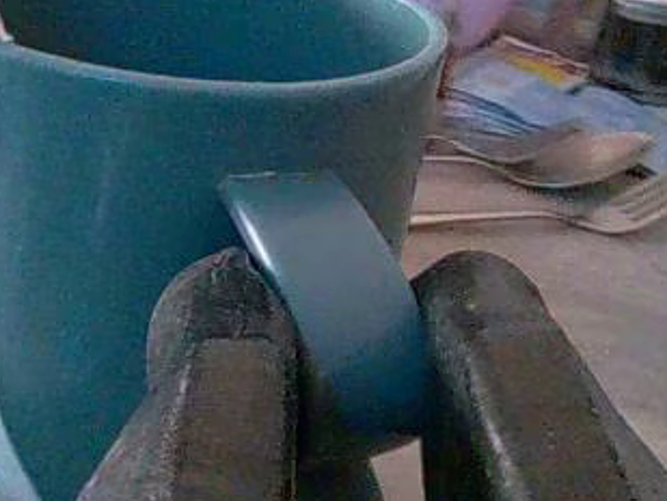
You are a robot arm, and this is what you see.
The camera sees the blue mug at <175, 197> at a depth of 0.102 m.
From the lens, pixel <288, 163> is about 0.104 m away.
Of the two, pixel <465, 197> and pixel <206, 437>, the one nearest the camera is pixel <206, 437>.
Of pixel <447, 366> and pixel <29, 363>, the one nearer the lens is pixel <447, 366>.
As the crow flies, the blue mug at <175, 197> to pixel <506, 396> is 0.049 m.
Relative to the camera, pixel <506, 396> sits at a depth of 0.069 m.
Pixel <549, 474> has a depth from the camera of 0.063 m.
